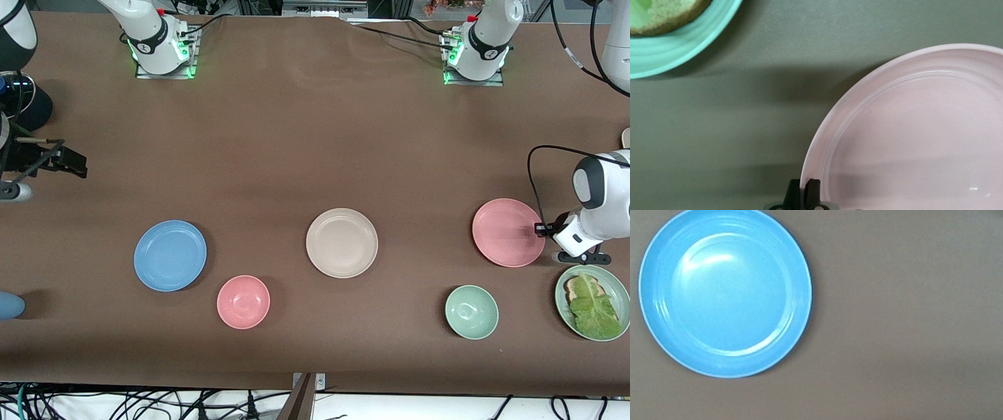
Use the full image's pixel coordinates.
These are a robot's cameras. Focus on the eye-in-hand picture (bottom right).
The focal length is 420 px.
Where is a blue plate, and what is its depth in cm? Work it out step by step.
Position in the image: (725, 288)
Endpoints: (638, 290), (812, 290)
Apparent span = 812 - 638 = 174 px
True span ~ 20.3 cm
Distance from the camera = focal length * true span / apparent span = 420 * 20.3 / 174 = 49.0 cm
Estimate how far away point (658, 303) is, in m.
0.495
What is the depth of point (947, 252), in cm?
50.0
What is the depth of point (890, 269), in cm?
50.3
